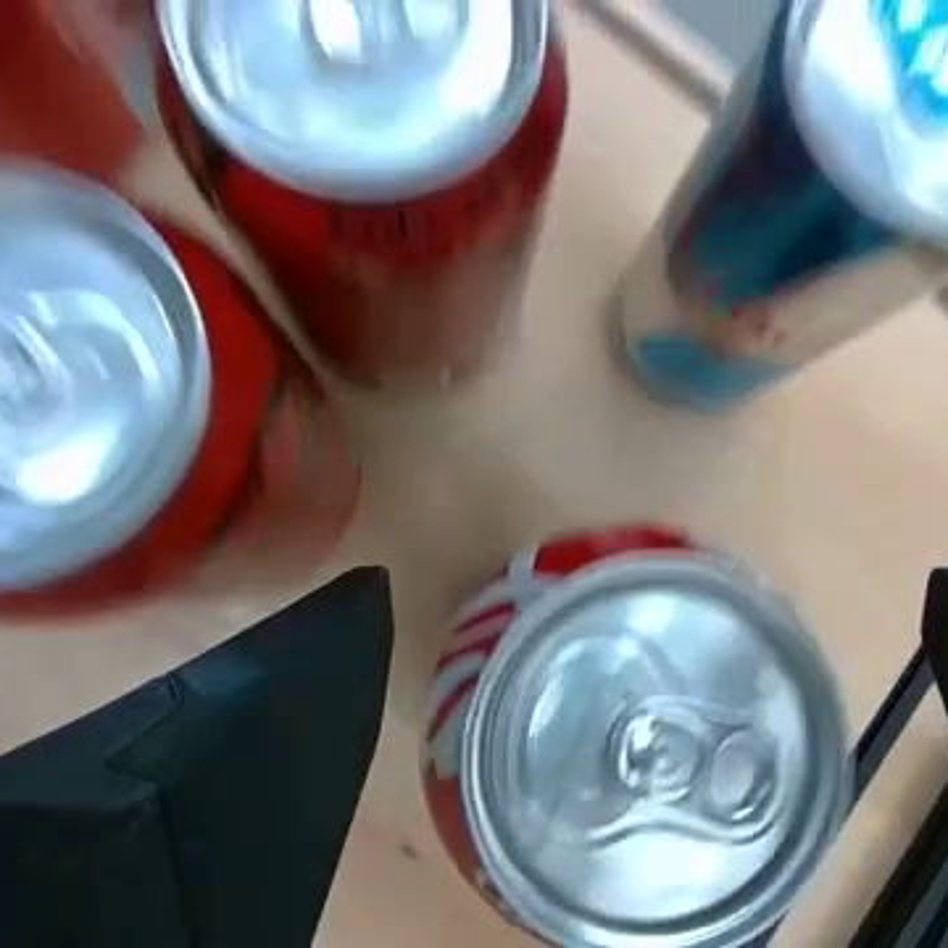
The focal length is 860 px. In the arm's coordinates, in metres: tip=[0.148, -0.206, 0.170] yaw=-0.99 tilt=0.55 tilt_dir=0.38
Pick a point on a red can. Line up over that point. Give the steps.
Red can: at (633, 738)
Going straight down, the gripper lands at: (669, 614)
Gap right in the picture ≈ -0.005 m
Gap up in the picture ≈ -0.017 m
Picture right, in the arm's axes = (cos(yaw), sin(yaw)) = (cos(-0.99), sin(-0.99)) = (0.549, -0.836)
Picture up, in the arm's axes = (-sin(yaw), cos(yaw)) = (0.836, 0.549)
Move = gap right * picture right + gap up * picture up = -0.005 * (0.549, -0.836) + (-0.017) * (0.836, 0.549) = (-0.017, -0.005) m
Goal = tip + move = (0.148, -0.206) + (-0.017, -0.005) = (0.131, -0.211) m
Length of the move = sqrt((-0.017)^2 + (-0.005)^2) = 0.018 m
Lined up before the move (within 0.02 m)? 0.018 < 0.02, so yes
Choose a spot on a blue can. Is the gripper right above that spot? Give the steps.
Blue can: at (896, 183)
Going straight down, the gripper lands at: (669, 614)
Gap right in the picture ≈ 0.031 m
Gap up in the picture ≈ 0.060 m
Picture right, in the arm's axes = (cos(yaw), sin(yaw)) = (cos(-0.99), sin(-0.99)) = (0.549, -0.836)
Picture up, in the arm's axes = (-sin(yaw), cos(yaw)) = (0.836, 0.549)
Move = gap right * picture right + gap up * picture up = 0.031 * (0.549, -0.836) + 0.060 * (0.836, 0.549) = (0.067, 0.007) m
Goal = tip + move = (0.148, -0.206) + (0.067, 0.007) = (0.215, -0.199) m
Length of the move = sqrt(0.067^2 + 0.007^2) = 0.067 m
Lined up (within 0.02 m)? 0.067 >= 0.02, so no
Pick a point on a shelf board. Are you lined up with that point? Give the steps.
Shelf board: at (551, 451)
Going straight down, the gripper lands at: (669, 614)
Gap right in the picture ≈ -0.009 m
Gap up in the picture ≈ 0.045 m
Picture right, in the arm's axes = (cos(yaw), sin(yaw)) = (cos(-0.99), sin(-0.99)) = (0.549, -0.836)
Picture up, in the arm's axes = (-sin(yaw), cos(yaw)) = (0.836, 0.549)
Move = gap right * picture right + gap up * picture up = -0.009 * (0.549, -0.836) + 0.045 * (0.836, 0.549) = (0.033, 0.032) m
Goal = tip + move = (0.148, -0.206) + (0.033, 0.032) = (0.181, -0.174) m
Length of the move = sqrt(0.033^2 + 0.032^2) = 0.046 m
Lined up (within 0.02 m)? 0.046 >= 0.02, so no
